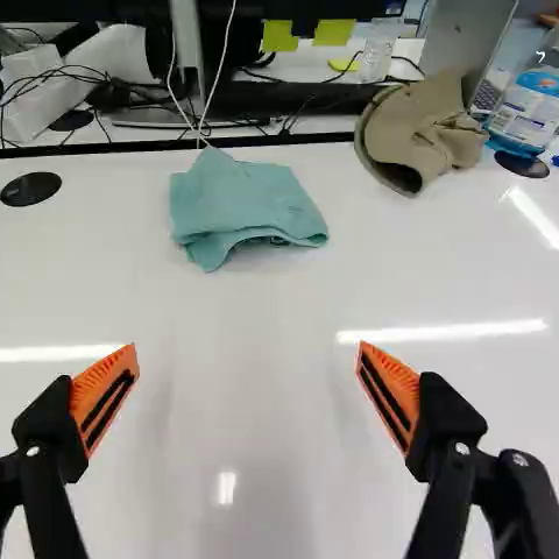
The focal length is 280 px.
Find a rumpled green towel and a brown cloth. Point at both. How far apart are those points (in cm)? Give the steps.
Rumpled green towel: at (242, 206), depth ≈ 33.8 cm
Brown cloth: at (419, 132), depth ≈ 47.2 cm
Gap across the image ≈ 34.8 cm
Depth gap = 47.2 − 33.8 = 13.4 cm
Straight-line distance = √(gap across the image² + depth gap²) = √(34.8² + 13.4²) = 37.3 cm
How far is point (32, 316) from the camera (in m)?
0.30
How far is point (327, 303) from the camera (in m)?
0.31
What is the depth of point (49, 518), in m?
0.08
